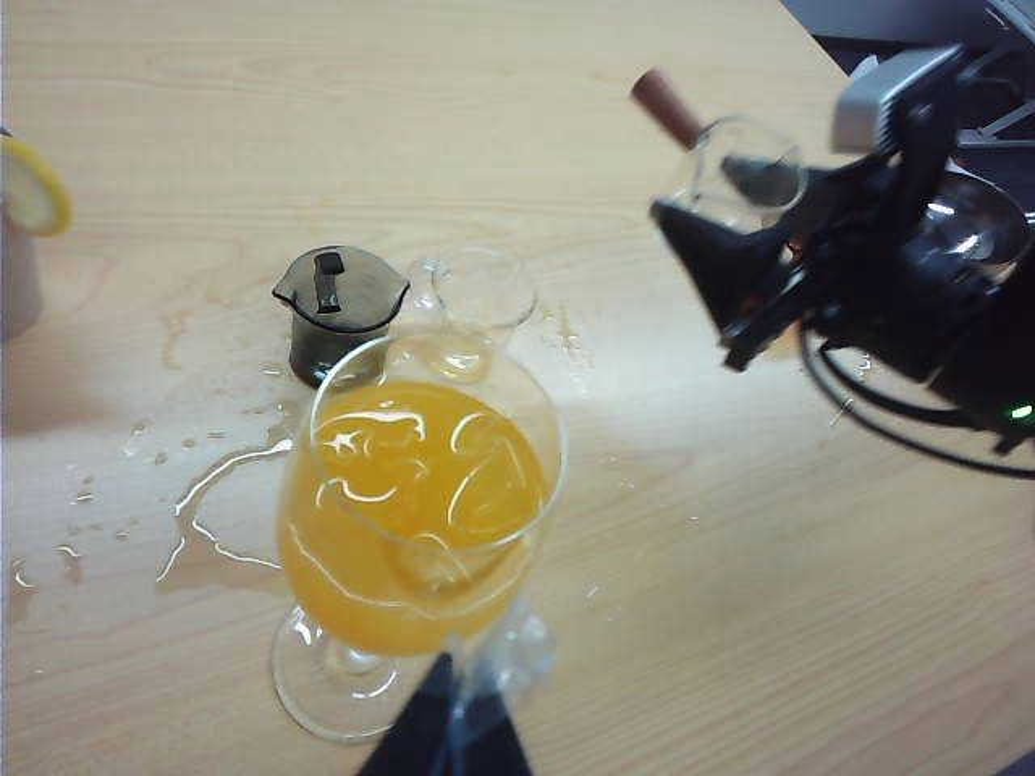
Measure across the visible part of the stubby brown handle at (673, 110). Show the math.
Physical size ≈ 4.5 cm
Edge pixels: (640, 77), (697, 134)
Apparent size = √((697 - 640)² + (134 - 77)²) = 81 px
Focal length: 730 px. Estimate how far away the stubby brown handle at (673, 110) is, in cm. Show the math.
Distance from the camera = focal length × physical size / apparent size = 730 × 4.5 / 81 = 40.6 cm
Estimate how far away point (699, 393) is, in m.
0.494
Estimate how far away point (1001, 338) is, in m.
0.305
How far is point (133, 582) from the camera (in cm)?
32.8
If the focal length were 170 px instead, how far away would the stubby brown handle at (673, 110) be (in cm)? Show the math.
Distance from the camera = focal length × physical size / apparent size = 170 × 4.5 / 81 = 9.4 cm
